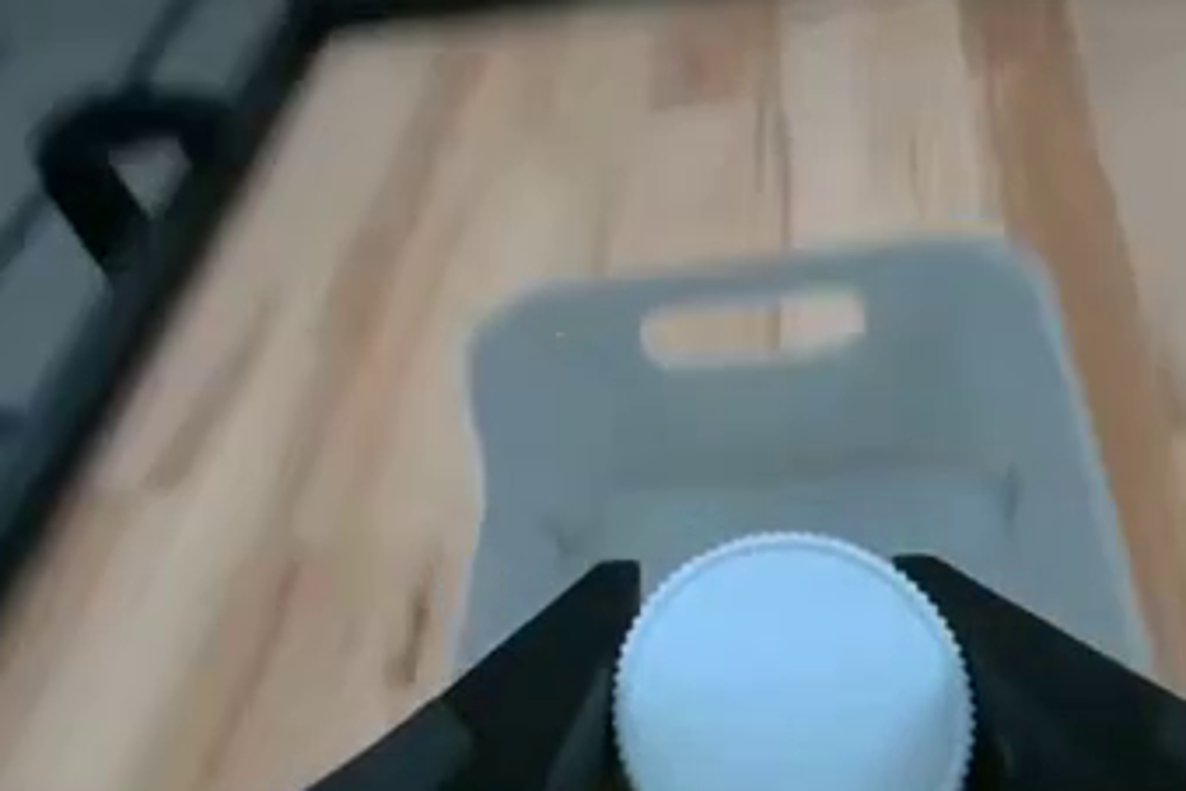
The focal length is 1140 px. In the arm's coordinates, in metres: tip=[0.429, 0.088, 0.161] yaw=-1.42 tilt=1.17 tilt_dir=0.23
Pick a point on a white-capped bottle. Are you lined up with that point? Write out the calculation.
White-capped bottle: pixel (795, 726)
Going straight down, the gripper lands: below the image
Gap right in the image ≈ 0.002 m
Gap up in the image ≈ -0.023 m (as if seen from straight overhead; perspective puts the point's pixel above the landing spot)
Image right, in the arm's axes = (cos(yaw), sin(yaw)) = (cos(-1.42), sin(-1.42)) = (0.150, -0.989)
Image up, in the arm's axes = (-sin(yaw), cos(yaw)) = (0.989, 0.150)
Move = gap right × image right + gap up × image up = 0.002 × (0.150, -0.989) + (-0.023) × (0.989, 0.150) = (-0.022, -0.005) m
New position = tip + move = (0.429, 0.088) + (-0.022, -0.005) = (0.407, 0.083) m
Distance to move = √((-0.022)² + (-0.005)²) = 0.023 m
Lined up (within 0.02 m)? 0.023 ≥ 0.02, so no
